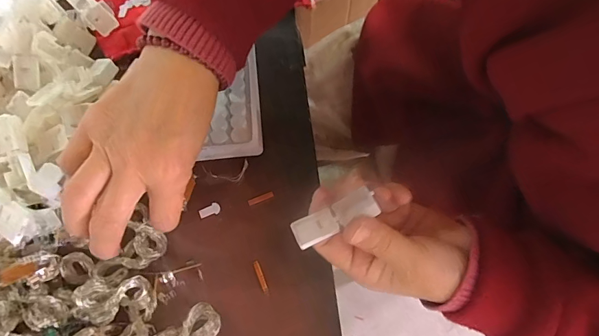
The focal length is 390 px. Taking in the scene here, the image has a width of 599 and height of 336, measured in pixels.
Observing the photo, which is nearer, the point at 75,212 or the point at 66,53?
the point at 75,212

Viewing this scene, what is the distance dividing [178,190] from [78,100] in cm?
14.8

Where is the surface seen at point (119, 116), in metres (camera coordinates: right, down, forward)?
(-0.113, -0.032, 0.242)

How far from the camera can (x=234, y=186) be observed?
328 mm

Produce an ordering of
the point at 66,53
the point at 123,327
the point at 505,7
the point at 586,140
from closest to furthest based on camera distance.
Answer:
1. the point at 586,140
2. the point at 505,7
3. the point at 123,327
4. the point at 66,53

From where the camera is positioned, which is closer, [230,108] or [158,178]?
[158,178]

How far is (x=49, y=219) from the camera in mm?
284

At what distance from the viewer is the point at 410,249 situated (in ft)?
0.80

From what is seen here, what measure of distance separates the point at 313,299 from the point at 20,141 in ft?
0.85

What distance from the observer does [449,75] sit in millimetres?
380

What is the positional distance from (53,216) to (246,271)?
5.92 inches

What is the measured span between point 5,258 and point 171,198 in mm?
131

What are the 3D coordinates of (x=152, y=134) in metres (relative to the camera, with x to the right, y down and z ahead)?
(-0.091, -0.021, 0.239)

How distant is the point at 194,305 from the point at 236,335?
0.04m

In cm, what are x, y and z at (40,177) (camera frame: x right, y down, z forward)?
(-19.6, 0.7, 29.3)

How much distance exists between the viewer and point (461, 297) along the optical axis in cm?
25.1

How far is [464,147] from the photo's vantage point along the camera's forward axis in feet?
1.26

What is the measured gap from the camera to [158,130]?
0.788 feet

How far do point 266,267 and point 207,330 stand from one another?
0.06 metres

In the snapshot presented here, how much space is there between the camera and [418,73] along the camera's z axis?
0.39 meters

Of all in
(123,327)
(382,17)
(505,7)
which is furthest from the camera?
(382,17)

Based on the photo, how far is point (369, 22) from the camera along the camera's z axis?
18.29 inches

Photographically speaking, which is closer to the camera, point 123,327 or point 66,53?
point 123,327
